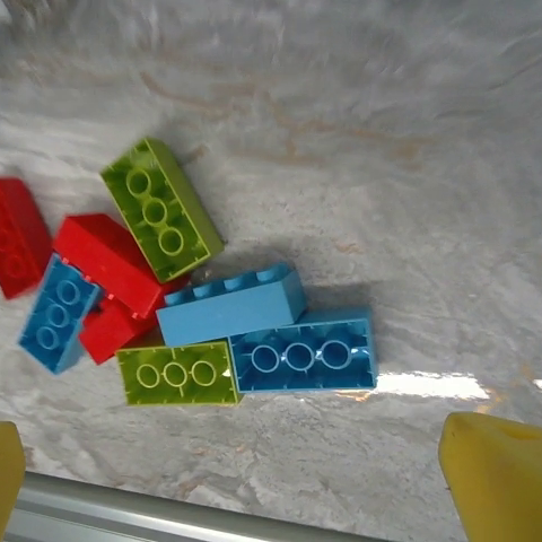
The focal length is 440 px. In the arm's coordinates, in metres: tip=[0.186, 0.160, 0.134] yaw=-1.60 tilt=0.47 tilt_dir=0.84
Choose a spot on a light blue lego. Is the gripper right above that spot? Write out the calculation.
Light blue lego: at (263, 299)
Going straight down, the gripper lands at: (319, 318)
Gap right in the image ≈ -0.021 m
Gap up in the image ≈ 0.009 m
Image right, in the arm's axes = (cos(yaw), sin(yaw)) = (cos(-1.60), sin(-1.60)) = (-0.029, -1.000)
Image up, in the arm's axes = (-sin(yaw), cos(yaw)) = (1.000, -0.029)
Move = gap right × image right + gap up × image up = -0.021 × (-0.029, -1.000) + 0.009 × (1.000, -0.029) = (0.010, 0.021) m
Target = tip + move = (0.186, 0.160) + (0.010, 0.021) = (0.196, 0.181) m
Distance to move = √(0.010² + 0.021²) = 0.023 m
Lined up (within 0.02 m)? 0.023 ≥ 0.02, so no
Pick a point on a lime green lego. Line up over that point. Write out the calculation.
Lime green lego: at (168, 220)
Going straight down, the gripper lands at: (319, 318)
Gap right in the image ≈ -0.074 m
Gap up in the image ≈ 0.043 m
Image right, in the arm's axes = (cos(yaw), sin(yaw)) = (cos(-1.60), sin(-1.60)) = (-0.029, -1.000)
Image up, in the arm's axes = (-sin(yaw), cos(yaw)) = (1.000, -0.029)
Move = gap right × image right + gap up × image up = -0.074 × (-0.029, -1.000) + 0.043 × (1.000, -0.029) = (0.045, 0.073) m
Target = tip + move = (0.186, 0.160) + (0.045, 0.073) = (0.231, 0.233) m
Distance to move = √(0.045² + 0.073²) = 0.086 m
Already lined up (within 0.02 m)? 0.086 ≥ 0.02, so no
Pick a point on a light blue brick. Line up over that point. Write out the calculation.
Light blue brick: at (64, 299)
Going straight down, the gripper lands at: (319, 318)
Gap right in the image ≈ -0.135 m
Gap up in the image ≈ 0.002 m
Image right, in the arm's axes = (cos(yaw), sin(yaw)) = (cos(-1.60), sin(-1.60)) = (-0.029, -1.000)
Image up, in the arm's axes = (-sin(yaw), cos(yaw)) = (1.000, -0.029)
Move = gap right × image right + gap up × image up = -0.135 × (-0.029, -1.000) + 0.002 × (1.000, -0.029) = (0.006, 0.135) m
Target = tip + move = (0.186, 0.160) + (0.006, 0.135) = (0.192, 0.295) m
Distance to move = √(0.006² + 0.135²) = 0.135 m
Already lined up (within 0.02 m)? 0.135 ≥ 0.02, so no
